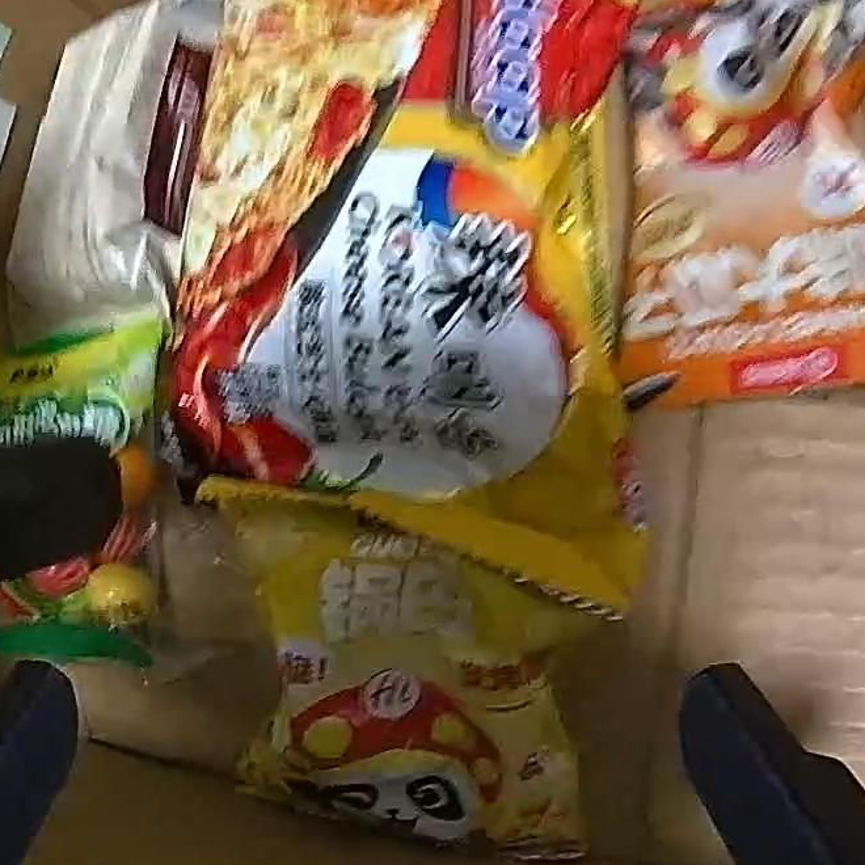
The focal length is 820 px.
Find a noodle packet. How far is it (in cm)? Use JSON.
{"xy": [392, 264], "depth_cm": 15.4}
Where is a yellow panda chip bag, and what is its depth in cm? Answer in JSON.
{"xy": [414, 718], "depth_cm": 14.4}
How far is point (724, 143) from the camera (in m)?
0.142
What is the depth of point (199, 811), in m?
0.164
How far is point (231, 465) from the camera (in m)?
0.181
